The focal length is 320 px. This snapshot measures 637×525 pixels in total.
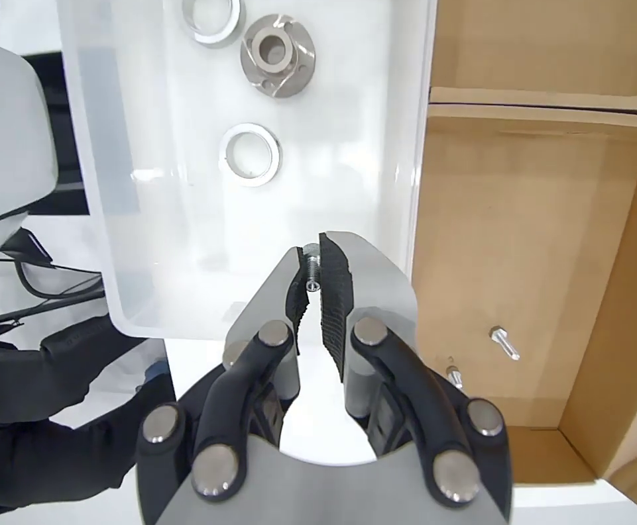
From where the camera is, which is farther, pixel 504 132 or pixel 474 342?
pixel 474 342

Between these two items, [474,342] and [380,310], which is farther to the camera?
[474,342]

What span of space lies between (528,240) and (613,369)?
144mm

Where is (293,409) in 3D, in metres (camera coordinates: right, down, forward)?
(-0.032, 0.164, 0.361)

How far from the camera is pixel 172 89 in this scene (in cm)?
25.7

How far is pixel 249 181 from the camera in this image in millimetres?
263

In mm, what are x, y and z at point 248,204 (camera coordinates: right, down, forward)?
(-65, -50, 284)

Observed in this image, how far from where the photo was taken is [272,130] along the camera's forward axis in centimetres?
25.9

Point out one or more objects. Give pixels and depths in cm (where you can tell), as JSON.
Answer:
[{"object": "clear bin", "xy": [341, 115]}, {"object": "flanged hub", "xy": [278, 55], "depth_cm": 22.6}, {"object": "bolt", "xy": [309, 280], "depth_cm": 12.5}]

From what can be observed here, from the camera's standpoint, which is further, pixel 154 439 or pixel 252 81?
pixel 252 81

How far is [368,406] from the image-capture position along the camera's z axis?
9.2cm

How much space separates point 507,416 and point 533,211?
22.4cm

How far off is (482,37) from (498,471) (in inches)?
10.66

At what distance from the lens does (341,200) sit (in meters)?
0.271

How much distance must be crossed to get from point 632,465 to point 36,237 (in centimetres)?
104.5

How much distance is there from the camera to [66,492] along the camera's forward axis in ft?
2.309

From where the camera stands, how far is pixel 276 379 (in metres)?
0.084

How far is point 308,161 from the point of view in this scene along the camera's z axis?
264 millimetres
